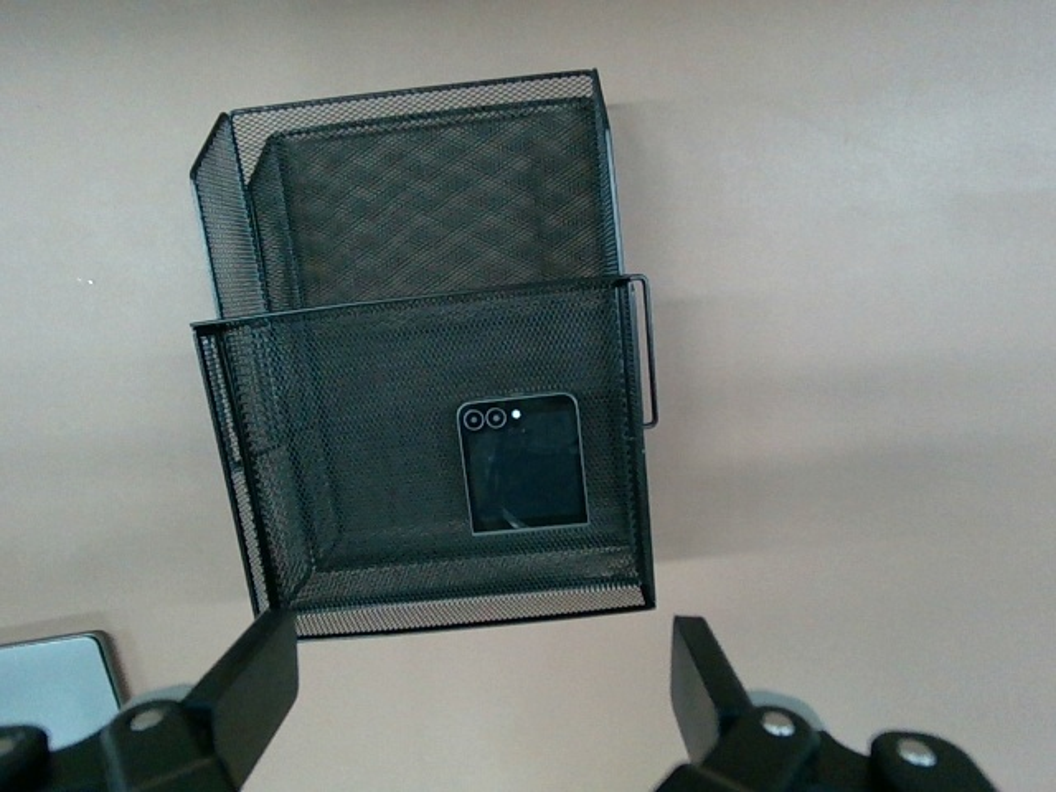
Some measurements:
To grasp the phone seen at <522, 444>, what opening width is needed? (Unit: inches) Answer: 2.8 inches
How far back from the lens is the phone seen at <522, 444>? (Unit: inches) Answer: 15.0 inches
